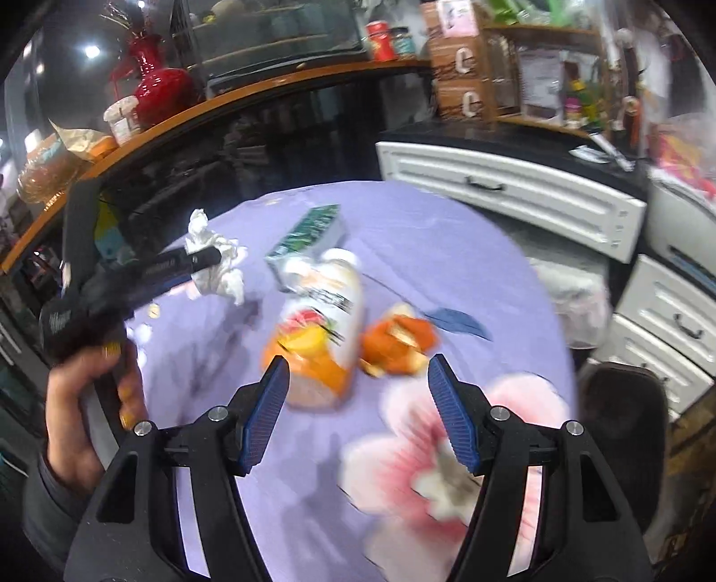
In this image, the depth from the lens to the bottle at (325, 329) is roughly 175 mm.
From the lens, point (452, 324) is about 224 mm away.
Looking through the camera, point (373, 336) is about 201 mm away.
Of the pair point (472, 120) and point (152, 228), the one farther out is point (152, 228).
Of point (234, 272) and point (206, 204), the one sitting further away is point (206, 204).
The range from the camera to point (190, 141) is 1228 mm.
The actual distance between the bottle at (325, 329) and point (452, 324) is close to 112 mm.
